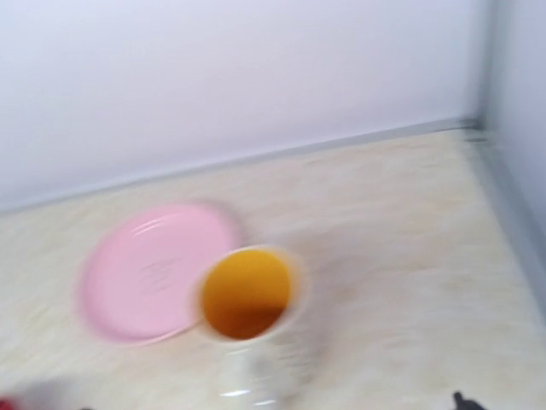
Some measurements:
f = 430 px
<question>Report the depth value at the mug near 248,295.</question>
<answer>about 36.1 centimeters</answer>
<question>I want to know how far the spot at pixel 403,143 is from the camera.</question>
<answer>about 57.2 centimeters</answer>
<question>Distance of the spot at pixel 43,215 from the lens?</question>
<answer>about 63.7 centimeters</answer>
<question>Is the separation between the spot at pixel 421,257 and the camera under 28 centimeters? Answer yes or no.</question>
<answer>no</answer>
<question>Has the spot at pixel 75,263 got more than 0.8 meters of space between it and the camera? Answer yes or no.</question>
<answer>no</answer>
